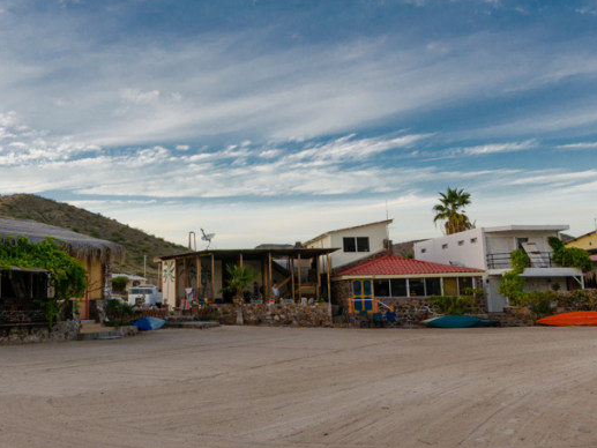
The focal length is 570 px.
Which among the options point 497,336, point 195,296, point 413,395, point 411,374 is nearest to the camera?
point 413,395

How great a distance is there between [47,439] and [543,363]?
1119cm

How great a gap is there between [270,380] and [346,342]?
31.2 feet

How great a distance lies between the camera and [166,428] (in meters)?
6.17

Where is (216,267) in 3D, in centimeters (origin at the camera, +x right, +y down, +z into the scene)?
(-507, 264, 3415)

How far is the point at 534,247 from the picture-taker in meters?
35.8

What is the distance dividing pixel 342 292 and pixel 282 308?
6.22 meters

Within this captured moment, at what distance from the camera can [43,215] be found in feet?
208

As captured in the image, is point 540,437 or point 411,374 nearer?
point 540,437

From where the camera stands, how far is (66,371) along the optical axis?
421 inches

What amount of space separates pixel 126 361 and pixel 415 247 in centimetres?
3484

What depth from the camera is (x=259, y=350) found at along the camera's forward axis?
52.6 feet

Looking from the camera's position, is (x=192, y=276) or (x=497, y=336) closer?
(x=497, y=336)

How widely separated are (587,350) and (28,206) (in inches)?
2456

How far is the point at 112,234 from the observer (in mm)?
67960

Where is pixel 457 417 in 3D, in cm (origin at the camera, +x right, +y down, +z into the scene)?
(187, 235, 737)

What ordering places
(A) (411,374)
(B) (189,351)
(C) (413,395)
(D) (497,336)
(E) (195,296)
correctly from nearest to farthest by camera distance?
1. (C) (413,395)
2. (A) (411,374)
3. (B) (189,351)
4. (D) (497,336)
5. (E) (195,296)

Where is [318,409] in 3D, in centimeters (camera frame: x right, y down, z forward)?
(21, 242, 759)

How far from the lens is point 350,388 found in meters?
9.35

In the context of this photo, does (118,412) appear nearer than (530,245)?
Yes

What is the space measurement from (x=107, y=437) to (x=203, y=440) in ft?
3.28

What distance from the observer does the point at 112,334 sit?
19.5 m

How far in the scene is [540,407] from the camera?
8.24 m
